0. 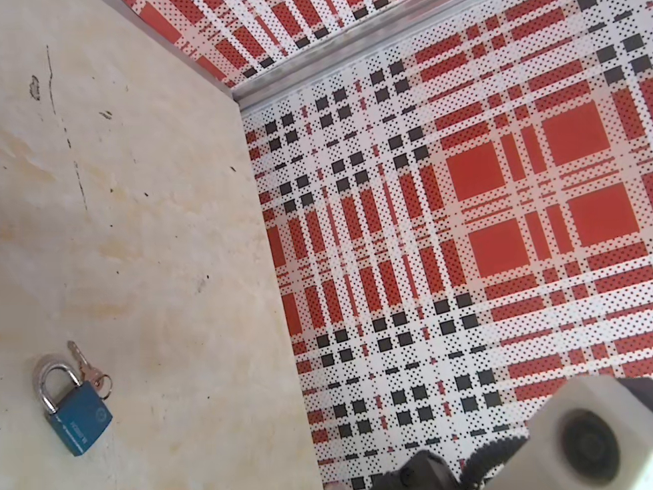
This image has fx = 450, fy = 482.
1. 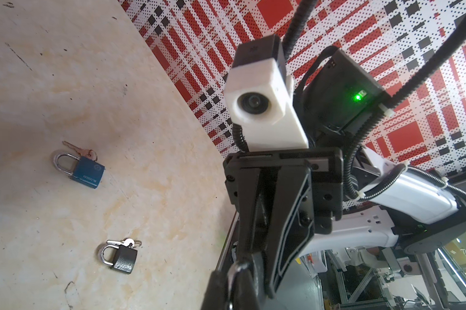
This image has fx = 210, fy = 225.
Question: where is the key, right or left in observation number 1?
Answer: left

